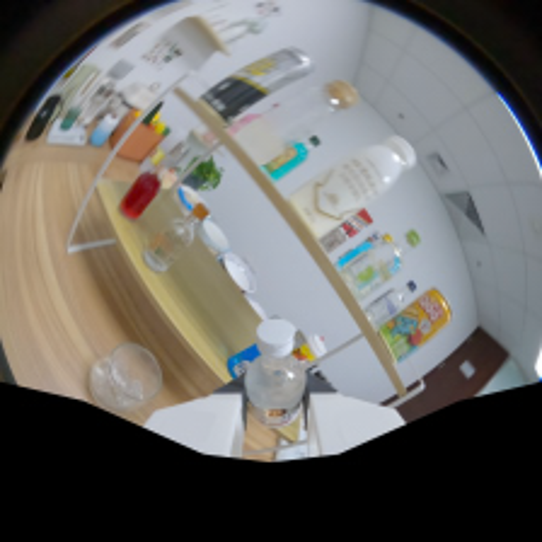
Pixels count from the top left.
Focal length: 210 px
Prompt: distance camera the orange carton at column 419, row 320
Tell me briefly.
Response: Looking through the camera, the orange carton at column 419, row 320 is about 7.4 in away.

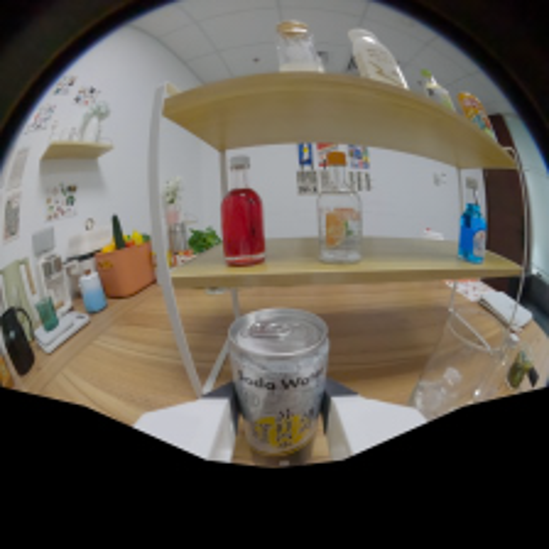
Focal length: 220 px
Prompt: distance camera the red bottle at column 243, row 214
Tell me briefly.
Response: Looking through the camera, the red bottle at column 243, row 214 is about 6.7 in away.

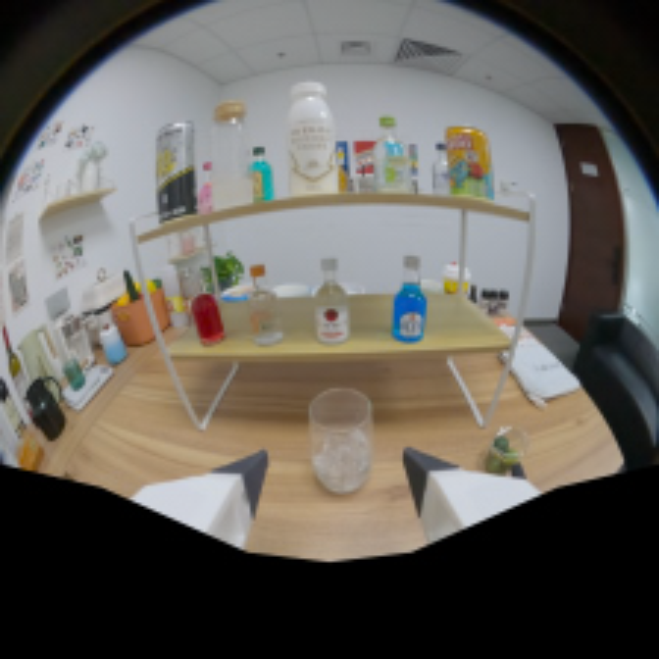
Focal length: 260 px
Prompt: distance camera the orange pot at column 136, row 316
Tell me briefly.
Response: Looking through the camera, the orange pot at column 136, row 316 is about 24.7 in away.

